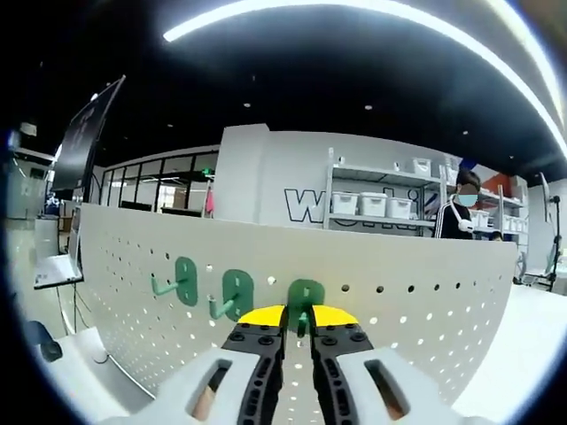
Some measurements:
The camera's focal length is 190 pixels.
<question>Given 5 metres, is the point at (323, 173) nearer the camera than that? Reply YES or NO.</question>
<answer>YES</answer>
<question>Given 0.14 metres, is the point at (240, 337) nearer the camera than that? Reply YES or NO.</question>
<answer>YES</answer>
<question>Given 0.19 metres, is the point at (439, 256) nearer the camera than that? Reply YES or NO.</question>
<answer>YES</answer>
